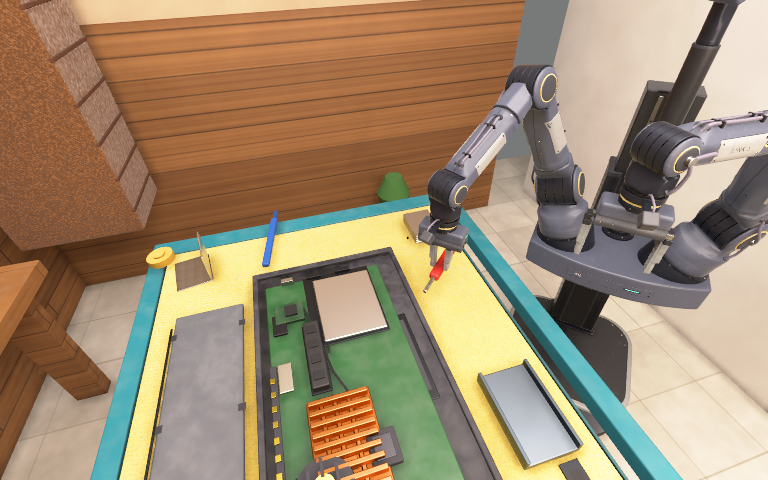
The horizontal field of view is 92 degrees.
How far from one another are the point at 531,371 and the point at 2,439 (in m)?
1.971

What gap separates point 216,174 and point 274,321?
137.9cm

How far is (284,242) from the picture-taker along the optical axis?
1.219 m

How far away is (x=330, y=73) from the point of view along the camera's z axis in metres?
1.856

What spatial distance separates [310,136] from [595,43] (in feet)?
5.195

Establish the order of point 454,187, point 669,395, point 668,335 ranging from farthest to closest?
point 668,335 → point 669,395 → point 454,187

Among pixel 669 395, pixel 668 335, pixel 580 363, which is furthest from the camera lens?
pixel 668 335

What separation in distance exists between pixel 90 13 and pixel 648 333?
282.4 cm

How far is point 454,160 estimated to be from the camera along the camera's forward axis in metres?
0.805

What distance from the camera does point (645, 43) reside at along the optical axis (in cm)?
171.1

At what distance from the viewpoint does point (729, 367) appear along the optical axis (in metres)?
1.639

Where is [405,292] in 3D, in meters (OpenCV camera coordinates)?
(0.057, 0.139, 0.994)

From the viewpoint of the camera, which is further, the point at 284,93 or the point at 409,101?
the point at 409,101

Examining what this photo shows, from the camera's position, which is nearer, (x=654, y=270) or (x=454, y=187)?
(x=454, y=187)

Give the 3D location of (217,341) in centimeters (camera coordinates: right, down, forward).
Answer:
(-40.6, 24.8, 91.4)

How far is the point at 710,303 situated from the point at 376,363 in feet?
5.550

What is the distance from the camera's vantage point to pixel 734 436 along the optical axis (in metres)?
1.465

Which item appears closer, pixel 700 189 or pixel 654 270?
pixel 654 270

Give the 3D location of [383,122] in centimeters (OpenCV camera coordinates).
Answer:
(-0.3, -65.7, 209.4)

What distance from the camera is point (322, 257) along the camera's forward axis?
1.158m

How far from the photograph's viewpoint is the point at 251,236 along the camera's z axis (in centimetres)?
125.4

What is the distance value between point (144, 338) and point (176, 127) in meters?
1.235

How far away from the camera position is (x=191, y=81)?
1706 millimetres
